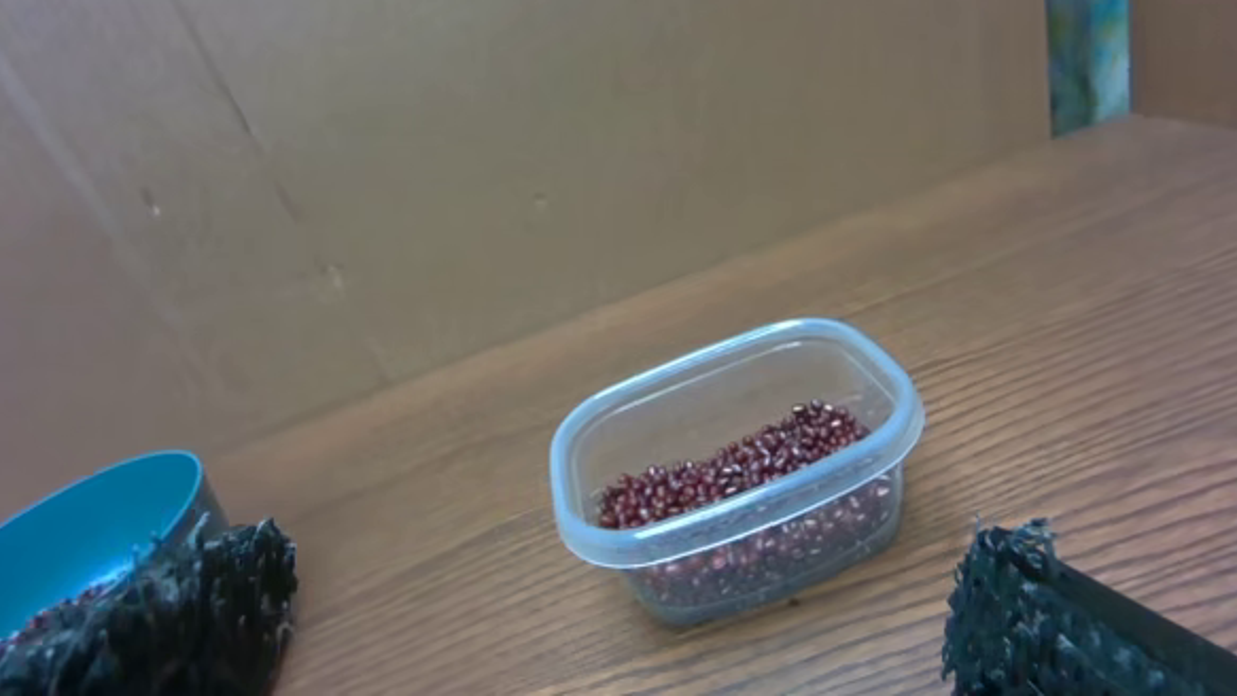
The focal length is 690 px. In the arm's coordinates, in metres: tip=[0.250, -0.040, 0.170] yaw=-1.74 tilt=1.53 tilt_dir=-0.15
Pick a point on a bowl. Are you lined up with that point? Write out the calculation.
Bowl: at (709, 561)
Where the gripper would land if lowered straight down: below the image
Gap right in the image ≈ -0.016 m
Gap up in the image ≈ 0.134 m
Image right, in the arm's axes = (cos(yaw), sin(yaw)) = (cos(-1.74), sin(-1.74)) = (-0.168, -0.986)
Image up, in the arm's axes = (-sin(yaw), cos(yaw)) = (0.986, -0.168)
Move = gap right × image right + gap up × image up = -0.016 × (-0.168, -0.986) + 0.134 × (0.986, -0.168) = (0.135, -0.007) m
Target = tip + move = (0.250, -0.040) + (0.135, -0.007) = (0.385, -0.047) m
Distance to move = √(0.135² + (-0.007)²) = 0.135 m
Lined up (within 0.02 m)? 0.135 ≥ 0.02, so no
